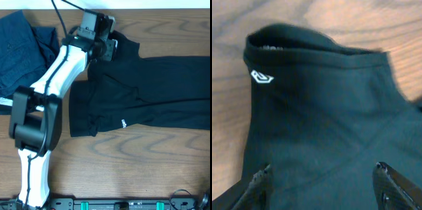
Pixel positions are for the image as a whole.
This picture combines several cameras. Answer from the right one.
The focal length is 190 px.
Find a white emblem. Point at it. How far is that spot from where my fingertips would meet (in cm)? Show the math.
Where the fingertips would meet: at (322, 172), depth ≈ 9.5 cm
White emblem: at (261, 78), depth ≈ 17.8 cm
Forward = object depth − fingertip depth = 17.8 − 9.5 = 8.3 cm
Right of the fingertips ≈ -5.7 cm
Down from the fingertips ≈ -5.9 cm
Straight-line distance = √(forward² + right² + down²) = √(8.3² + (-5.7)² + (-5.9)²) = 11.7 cm
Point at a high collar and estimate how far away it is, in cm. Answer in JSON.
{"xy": [310, 49], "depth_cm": 18.9}
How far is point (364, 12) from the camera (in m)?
0.22
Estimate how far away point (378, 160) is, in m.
0.19
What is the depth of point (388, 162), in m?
0.19
